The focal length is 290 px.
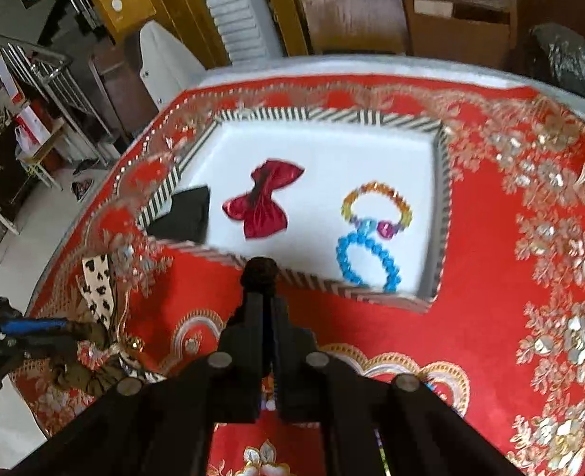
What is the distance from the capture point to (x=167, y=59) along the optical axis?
780 millimetres

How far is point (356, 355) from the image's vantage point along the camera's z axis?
223 mm

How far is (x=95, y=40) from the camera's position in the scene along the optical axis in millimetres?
2274

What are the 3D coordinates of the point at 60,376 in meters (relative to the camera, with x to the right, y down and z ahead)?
(-0.173, 0.111, 0.149)

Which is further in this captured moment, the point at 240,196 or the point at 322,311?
the point at 240,196

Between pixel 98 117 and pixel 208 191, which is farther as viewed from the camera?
pixel 98 117

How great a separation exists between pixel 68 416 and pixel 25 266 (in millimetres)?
2378

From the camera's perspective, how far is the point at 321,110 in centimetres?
35.5

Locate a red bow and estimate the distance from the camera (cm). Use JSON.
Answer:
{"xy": [262, 204], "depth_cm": 31.5}

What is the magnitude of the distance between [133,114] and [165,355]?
3.662 feet

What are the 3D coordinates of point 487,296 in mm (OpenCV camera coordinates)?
(182, 55, 219)

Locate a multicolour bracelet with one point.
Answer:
(377,207)

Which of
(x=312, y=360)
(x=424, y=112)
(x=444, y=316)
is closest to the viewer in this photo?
(x=312, y=360)

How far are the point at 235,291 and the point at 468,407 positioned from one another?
0.802 ft

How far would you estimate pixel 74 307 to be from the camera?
309 millimetres

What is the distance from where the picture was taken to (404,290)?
0.788 ft

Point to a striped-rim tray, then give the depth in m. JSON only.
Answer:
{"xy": [311, 114], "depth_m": 0.366}

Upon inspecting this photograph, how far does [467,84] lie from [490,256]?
0.347 metres

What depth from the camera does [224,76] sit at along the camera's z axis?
0.583 meters

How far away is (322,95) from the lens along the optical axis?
443 mm
